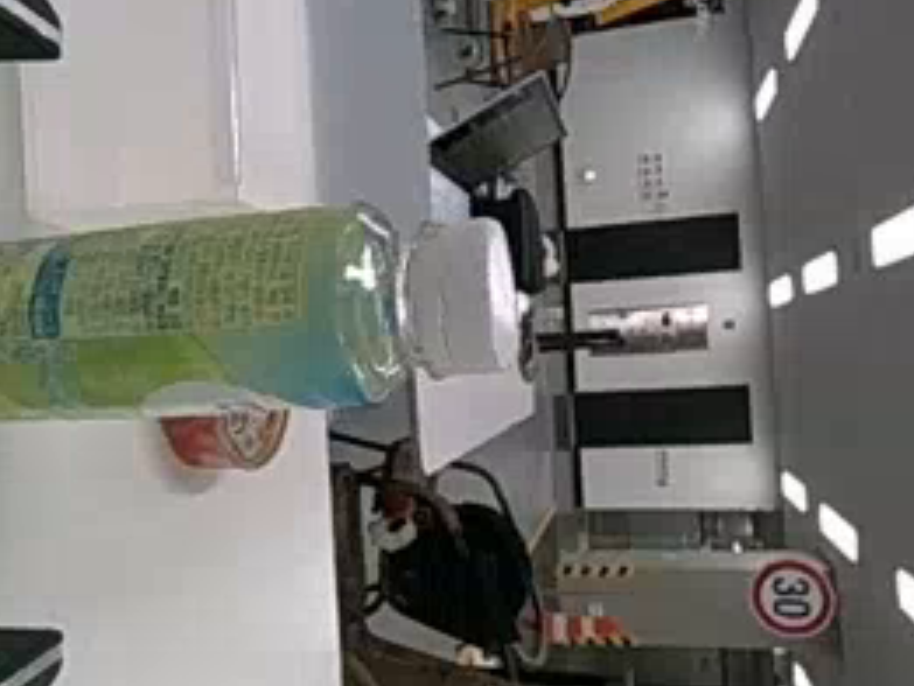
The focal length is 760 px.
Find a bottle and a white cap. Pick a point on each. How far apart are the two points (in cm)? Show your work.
Bottle: pixel (180, 316), depth ≈ 18.5 cm
White cap: pixel (460, 278), depth ≈ 17.7 cm
Gap in the image plane ≈ 6.9 cm
Depth gap = 18.5 - 17.7 = 0.8 cm
Total distance = √(gap in the image plane² + depth gap²) = √(6.9² + 0.8²) = 6.9 cm
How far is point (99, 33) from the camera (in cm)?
26.7
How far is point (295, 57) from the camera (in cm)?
51.6
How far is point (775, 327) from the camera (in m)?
6.58
